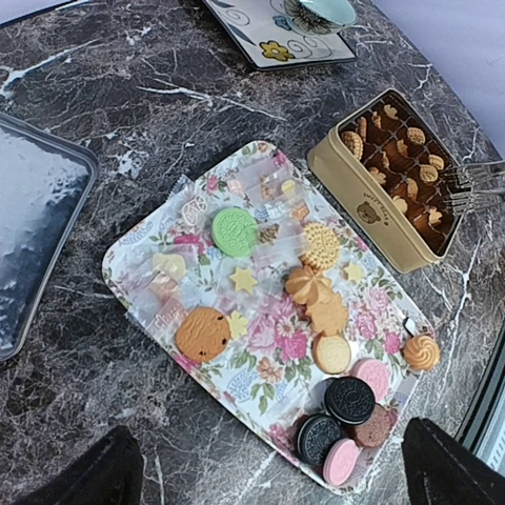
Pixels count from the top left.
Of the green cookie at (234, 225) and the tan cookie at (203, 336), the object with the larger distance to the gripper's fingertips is the green cookie.
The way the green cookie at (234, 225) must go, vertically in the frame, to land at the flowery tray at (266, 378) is down.
